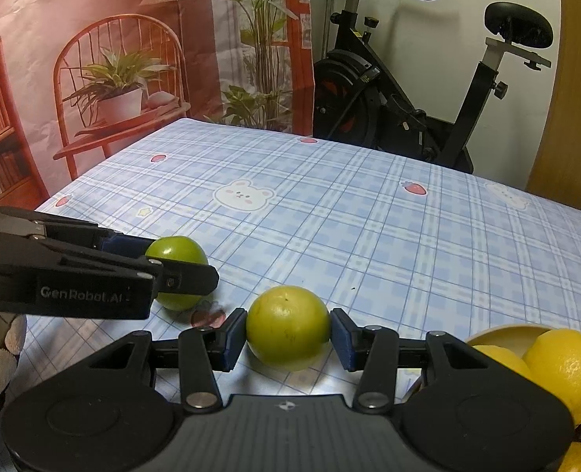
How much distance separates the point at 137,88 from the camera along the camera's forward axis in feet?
2.229

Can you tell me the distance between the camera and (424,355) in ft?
0.255

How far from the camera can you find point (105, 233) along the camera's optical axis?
17.2 centimetres

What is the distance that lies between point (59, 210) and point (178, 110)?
0.610 metres

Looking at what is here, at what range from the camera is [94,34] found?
0.506m

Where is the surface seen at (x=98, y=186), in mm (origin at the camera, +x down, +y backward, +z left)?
(-70, -338, 264)

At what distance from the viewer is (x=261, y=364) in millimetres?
155

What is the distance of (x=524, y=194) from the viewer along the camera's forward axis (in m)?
0.293

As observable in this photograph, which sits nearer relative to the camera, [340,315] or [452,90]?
[340,315]

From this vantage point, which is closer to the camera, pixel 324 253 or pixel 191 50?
pixel 324 253

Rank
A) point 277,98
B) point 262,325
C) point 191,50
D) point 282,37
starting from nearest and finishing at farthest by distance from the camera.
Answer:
point 262,325, point 191,50, point 282,37, point 277,98

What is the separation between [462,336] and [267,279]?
139 mm

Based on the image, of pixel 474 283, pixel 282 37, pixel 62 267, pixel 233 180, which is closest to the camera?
pixel 62 267

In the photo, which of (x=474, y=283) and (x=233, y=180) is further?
(x=233, y=180)

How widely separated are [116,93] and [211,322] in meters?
0.786

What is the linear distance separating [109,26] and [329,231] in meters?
0.806

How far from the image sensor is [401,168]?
0.333 m

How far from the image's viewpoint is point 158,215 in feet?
0.898

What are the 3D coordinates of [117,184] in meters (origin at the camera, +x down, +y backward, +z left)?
(-0.069, -0.336, 0.227)

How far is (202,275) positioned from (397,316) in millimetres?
123

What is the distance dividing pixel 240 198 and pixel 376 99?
2.906 ft

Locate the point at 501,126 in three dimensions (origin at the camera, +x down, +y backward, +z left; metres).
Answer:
(-0.405, -0.815, -0.770)

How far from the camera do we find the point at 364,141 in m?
1.093
